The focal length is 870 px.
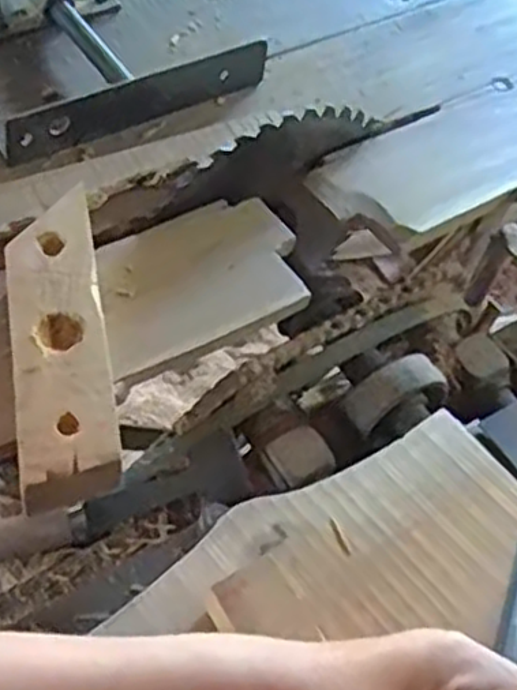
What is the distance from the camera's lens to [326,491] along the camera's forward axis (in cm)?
60.5

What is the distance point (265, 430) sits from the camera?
0.696 m

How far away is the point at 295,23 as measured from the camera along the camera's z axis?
0.864m

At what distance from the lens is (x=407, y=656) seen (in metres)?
0.341

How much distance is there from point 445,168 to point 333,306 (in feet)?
0.518

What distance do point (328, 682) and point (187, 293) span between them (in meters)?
0.368

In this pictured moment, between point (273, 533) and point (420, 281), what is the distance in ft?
0.948

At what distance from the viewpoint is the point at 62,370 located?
1.786ft

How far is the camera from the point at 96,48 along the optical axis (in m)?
0.794

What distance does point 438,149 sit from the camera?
78.3cm

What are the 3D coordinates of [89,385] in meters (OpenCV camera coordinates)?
(-0.105, 0.025, 0.536)

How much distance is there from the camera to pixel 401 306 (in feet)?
2.468

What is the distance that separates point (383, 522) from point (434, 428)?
8.9 cm

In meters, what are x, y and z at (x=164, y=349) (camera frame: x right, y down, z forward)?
(-0.068, 0.003, 0.625)

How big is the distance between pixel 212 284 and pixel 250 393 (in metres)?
0.093

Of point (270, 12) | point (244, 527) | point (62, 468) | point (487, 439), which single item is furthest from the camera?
point (270, 12)

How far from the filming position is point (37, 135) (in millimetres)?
696

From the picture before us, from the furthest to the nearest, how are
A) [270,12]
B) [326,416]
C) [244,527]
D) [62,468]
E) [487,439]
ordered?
[270,12] > [326,416] > [487,439] > [244,527] > [62,468]

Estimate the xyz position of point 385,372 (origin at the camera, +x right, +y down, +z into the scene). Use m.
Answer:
(0.099, 0.022, 0.694)

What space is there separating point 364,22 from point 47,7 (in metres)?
0.323

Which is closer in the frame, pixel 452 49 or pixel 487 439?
pixel 487 439

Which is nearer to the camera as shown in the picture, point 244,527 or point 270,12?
point 244,527

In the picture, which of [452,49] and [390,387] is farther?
[452,49]
